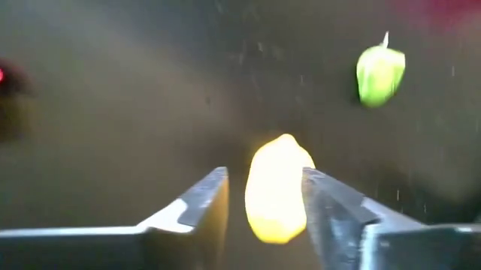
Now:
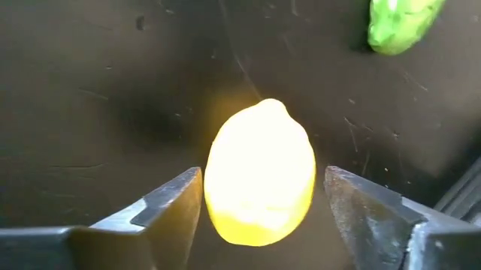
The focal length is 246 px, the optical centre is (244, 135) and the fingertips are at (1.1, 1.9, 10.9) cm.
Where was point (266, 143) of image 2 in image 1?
[283, 163]
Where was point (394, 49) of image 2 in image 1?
[375, 102]
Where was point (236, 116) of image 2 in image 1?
[263, 148]
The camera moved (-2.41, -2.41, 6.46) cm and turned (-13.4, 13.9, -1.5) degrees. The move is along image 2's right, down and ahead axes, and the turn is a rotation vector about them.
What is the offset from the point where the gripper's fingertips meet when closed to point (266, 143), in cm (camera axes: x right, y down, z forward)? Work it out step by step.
In image 1: (283, 163)
Lens distortion: small
Without the rotation = (283, 163) rotated by (13.4, -13.9, 1.5) degrees = (223, 105)
Shift in x = 223 − 266 = -43 px
Pixels from centre = 223 − 244 = -21 px
Depth = (focal length × move right − pixels from centre × move ahead) / shift = (246 × (-2.41) − (-21) × 6.46) / (-43) = (-592.86 − (-135.66)) / (-43) = -457.2 / (-43) = 10.6 cm
Right of the camera = (x − centre x) × depth / focal length = (266 − 244) × 10.6 / 246 = 0.9 cm
Down from the camera = (y − centre y) × depth / focal length = (143 − 135) × 10.6 / 246 = 0.3 cm
From the fingertips = (right, down, depth) − fingertips = (0.9, 0.3, 10.6) − (1.1, 1.9, 10.9) = (-0.2, -1.6, -0.3) cm
Between the fingers? maybe
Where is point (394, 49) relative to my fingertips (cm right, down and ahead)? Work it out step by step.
In image 1: (375, 102)
Lens distortion: small
Without the rotation = (375, 102) rotated by (13.4, -13.9, 1.5) degrees = (312, 49)
Shift in x = 312 − 394 = -82 px
Pixels from centre = 312 − 244 = 68 px
Depth = (focal length × move right − pixels from centre × move ahead) / shift = (246 × (-2.41) − 68 × 6.46) / (-82) = (-592.86 − 439.28) / (-82) = -1032.14 / (-82) = 12.6 cm
Right of the camera ≈ 7.8 cm
Down from the camera ≈ -4.5 cm
From the fingertips = (right, down, depth) − fingertips = (7.8, -4.5, 12.6) − (1.1, 1.9, 10.9) = (6.7, -6.4, 1.7) cm
Between the fingers? no
